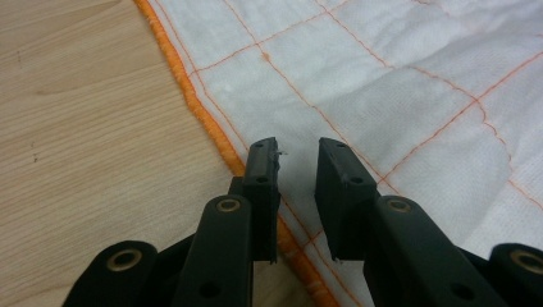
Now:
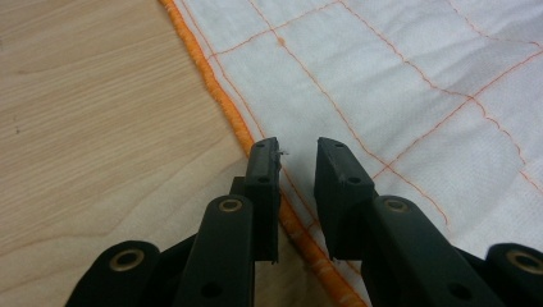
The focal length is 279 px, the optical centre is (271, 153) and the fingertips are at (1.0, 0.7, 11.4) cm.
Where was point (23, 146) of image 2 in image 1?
[41, 177]
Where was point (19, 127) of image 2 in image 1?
[37, 154]
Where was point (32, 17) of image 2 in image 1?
[52, 31]
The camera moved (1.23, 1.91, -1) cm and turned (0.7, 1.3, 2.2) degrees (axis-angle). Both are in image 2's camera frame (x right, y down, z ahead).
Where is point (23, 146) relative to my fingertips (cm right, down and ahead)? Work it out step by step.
In image 1: (41, 177)
Lens distortion: small
Without the rotation = (41, 177) rotated by (-0.7, -1.3, -2.2) degrees = (31, 190)
Disparity in y = 190 − 146 = 44 px
Pixels from centre = 190 − 153 = 37 px
Depth = (focal length × move down − pixels from centre × move ahead) ÷ disparity = (279 × 1.91 − 37 × (-1)) ÷ 44 = (532.89 − (-37)) ÷ 44 = 569.89 ÷ 44 = 13.0 cm
Right of the camera = (x − centre x) × depth ÷ focal length = (23 − 271) × 13.0 ÷ 279 = -11.6 cm
Down from the camera = (y − centre y) × depth ÷ focal length = (146 − 153) × 13.0 ÷ 279 = -0.3 cm
Offset = (right, down, depth) − fingertips = (-11.6, -0.3, 13.0) − (1.0, 0.7, 11.4) = (-12.6, -1.0, 1.6) cm
Would the fingertips close on that exact spot? no
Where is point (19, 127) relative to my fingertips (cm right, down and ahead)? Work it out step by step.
In image 1: (37, 154)
Lens distortion: small
Without the rotation = (37, 154) rotated by (-0.7, -1.3, -2.2) degrees = (26, 167)
Disparity in y = 167 − 127 = 40 px
Pixels from centre = 167 − 153 = 14 px
Depth = (focal length × move down − pixels from centre × move ahead) ÷ disparity = (279 × 1.91 − 14 × (-1)) ÷ 40 = (532.89 − (-14)) ÷ 40 = 546.89 ÷ 40 = 13.7 cm
Right of the camera = (x − centre x) × depth ÷ focal length = (19 − 271) × 13.7 ÷ 279 = -12.4 cm
Down from the camera = (y − centre y) × depth ÷ focal length = (127 − 153) × 13.7 ÷ 279 = -1.3 cm
Offset = (right, down, depth) − fingertips = (-12.4, -1.3, 13.7) − (1.0, 0.7, 11.4) = (-13.4, -2.0, 2.3) cm
Would the fingertips close on that exact spot? no
